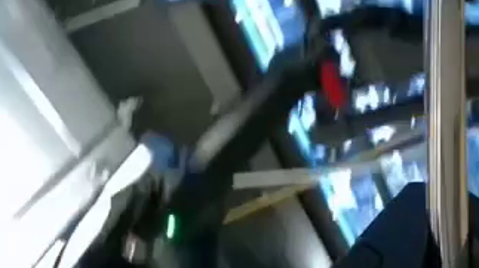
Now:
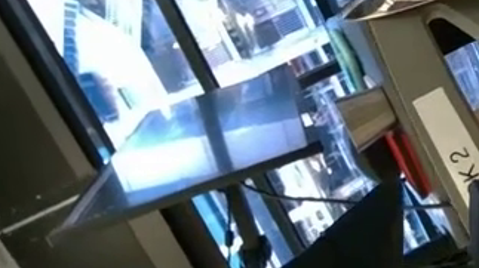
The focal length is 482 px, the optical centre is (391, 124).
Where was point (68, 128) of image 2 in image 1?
out of view
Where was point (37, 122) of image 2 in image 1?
out of view
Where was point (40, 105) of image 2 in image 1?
out of view
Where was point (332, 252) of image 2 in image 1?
on the gripper
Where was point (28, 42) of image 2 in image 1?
out of view
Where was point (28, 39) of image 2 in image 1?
out of view
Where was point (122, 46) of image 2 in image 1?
out of view
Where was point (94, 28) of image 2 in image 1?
out of view
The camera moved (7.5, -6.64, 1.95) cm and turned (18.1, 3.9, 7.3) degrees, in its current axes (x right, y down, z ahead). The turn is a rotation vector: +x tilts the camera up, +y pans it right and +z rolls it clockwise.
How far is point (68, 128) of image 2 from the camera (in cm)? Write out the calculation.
Same point in image 1: out of view, so can't triangulate
Depth ≈ 287.3 cm
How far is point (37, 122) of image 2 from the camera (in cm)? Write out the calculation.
Same point in image 1: out of view, so can't triangulate
Depth ≈ 281.6 cm
